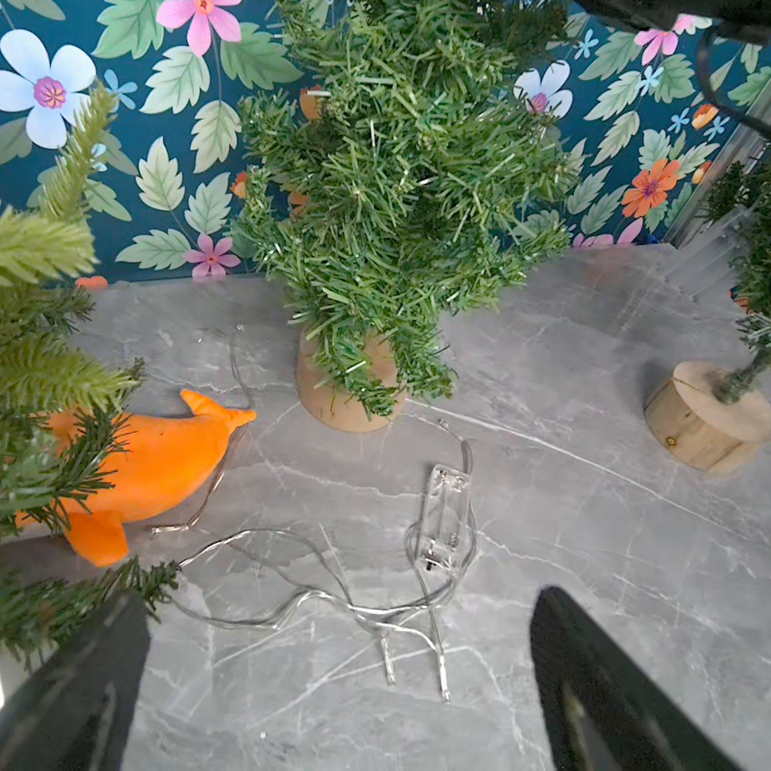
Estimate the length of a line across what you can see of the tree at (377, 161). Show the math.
Actual size: about 20.1 cm
Edges: (257, 157), (574, 170)
Size in the image = sqrt((574 - 257)^2 + (170 - 157)^2) = 317 px
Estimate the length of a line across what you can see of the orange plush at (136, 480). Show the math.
Actual size: about 14.2 cm
Edges: (79, 554), (203, 396)
Size in the image = sqrt((203 - 79)^2 + (554 - 396)^2) = 201 px
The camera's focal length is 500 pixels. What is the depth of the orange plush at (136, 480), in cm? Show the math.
Depth = focal length * actual size / size in the image = 500 * 14.2 / 201 = 35.3 cm
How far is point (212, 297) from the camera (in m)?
0.542
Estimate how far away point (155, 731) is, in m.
0.288
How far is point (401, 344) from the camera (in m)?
0.328
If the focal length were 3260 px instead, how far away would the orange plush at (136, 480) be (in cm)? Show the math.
Depth = focal length * actual size / size in the image = 3260 * 14.2 / 201 = 230.3 cm
